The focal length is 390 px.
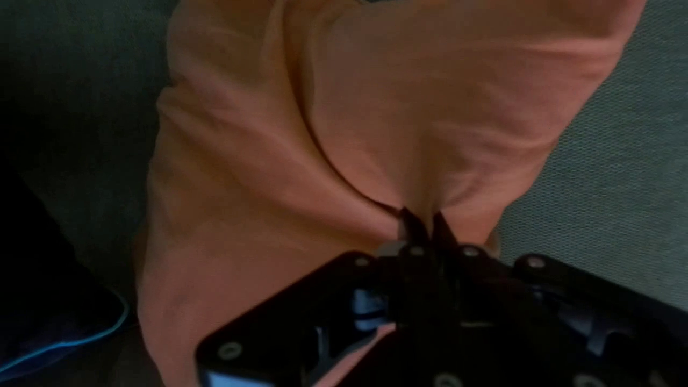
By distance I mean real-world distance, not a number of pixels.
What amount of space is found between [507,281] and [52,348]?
31.5 centimetres

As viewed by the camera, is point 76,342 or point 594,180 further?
point 594,180

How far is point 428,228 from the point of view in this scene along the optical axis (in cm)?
15.5

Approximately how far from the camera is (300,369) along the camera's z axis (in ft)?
0.293

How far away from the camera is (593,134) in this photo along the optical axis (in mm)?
349

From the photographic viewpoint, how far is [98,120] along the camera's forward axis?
1.510ft

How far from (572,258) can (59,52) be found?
0.585m

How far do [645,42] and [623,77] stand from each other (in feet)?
0.098

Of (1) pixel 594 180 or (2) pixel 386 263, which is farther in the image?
(1) pixel 594 180

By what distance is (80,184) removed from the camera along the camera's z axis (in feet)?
1.524

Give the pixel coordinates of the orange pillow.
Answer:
(333,140)

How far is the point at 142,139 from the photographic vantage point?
0.473m

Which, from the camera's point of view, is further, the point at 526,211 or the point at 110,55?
the point at 110,55

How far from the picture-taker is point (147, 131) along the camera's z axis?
0.473 meters

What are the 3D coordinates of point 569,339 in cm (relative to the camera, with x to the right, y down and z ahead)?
(4.5, 3.0, 8.0)

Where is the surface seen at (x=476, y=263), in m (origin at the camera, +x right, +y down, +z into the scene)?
(0.040, 0.021, 0.122)

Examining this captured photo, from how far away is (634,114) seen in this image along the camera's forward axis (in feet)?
1.115

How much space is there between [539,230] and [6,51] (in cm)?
59.0
